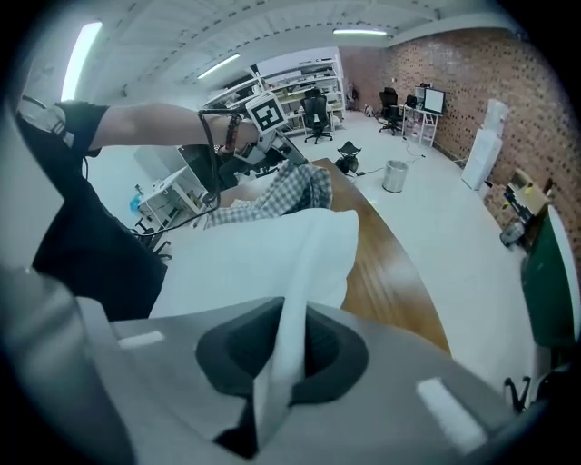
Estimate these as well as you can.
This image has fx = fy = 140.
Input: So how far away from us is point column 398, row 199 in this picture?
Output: 1245 millimetres, roughly.
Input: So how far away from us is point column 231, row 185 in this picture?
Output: 1872 millimetres, roughly.
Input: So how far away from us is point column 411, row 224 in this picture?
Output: 1031 millimetres, roughly.
